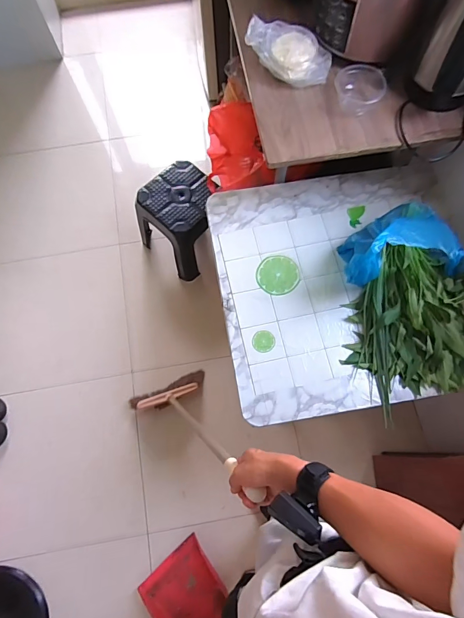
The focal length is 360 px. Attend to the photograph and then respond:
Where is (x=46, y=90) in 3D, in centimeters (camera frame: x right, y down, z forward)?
(-95.1, -110.2, 201.0)

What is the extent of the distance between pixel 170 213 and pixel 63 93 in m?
1.25

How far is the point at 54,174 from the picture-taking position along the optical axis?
6.020 ft

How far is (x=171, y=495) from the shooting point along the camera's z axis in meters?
1.24

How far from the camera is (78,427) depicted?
4.710ft

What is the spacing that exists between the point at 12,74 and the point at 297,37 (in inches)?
72.14

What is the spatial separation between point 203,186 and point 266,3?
1.795 ft

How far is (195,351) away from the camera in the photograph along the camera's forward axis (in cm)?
144.7

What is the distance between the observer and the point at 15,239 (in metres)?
1.74

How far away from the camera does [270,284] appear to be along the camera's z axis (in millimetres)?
959

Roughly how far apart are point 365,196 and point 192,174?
0.67 m

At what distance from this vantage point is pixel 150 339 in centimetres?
147.3

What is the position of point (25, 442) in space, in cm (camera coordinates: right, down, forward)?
(-80.5, 52.6, 135.8)

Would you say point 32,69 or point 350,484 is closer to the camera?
point 350,484

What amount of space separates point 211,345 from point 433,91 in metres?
1.02

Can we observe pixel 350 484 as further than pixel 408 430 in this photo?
No

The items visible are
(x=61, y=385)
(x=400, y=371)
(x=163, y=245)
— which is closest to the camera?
(x=400, y=371)

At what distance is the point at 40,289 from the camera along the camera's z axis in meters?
1.58

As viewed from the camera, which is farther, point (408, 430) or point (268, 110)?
point (408, 430)

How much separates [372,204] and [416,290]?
33.3 cm

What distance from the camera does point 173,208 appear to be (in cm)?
136.3

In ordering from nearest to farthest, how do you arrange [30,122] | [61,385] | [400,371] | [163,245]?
[400,371] → [61,385] → [163,245] → [30,122]

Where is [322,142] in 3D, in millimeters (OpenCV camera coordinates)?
(207, -369, 854)
